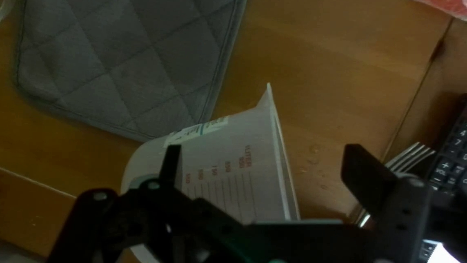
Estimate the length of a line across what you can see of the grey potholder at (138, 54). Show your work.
Physical span ≈ 21.0 cm
Edges: (18, 54), (229, 54)
Span in pixels = 229 - 18 = 211 px
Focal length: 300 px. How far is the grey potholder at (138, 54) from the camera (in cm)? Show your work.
Depth = focal length × physical span / span in pixels = 300 × 21.0 / 211 = 29.9 cm
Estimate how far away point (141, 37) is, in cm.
28.2
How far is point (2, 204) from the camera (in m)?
0.337
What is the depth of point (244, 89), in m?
0.286
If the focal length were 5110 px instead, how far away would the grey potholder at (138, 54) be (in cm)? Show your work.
Depth = focal length × physical span / span in pixels = 5110 × 21.0 / 211 = 508.6 cm
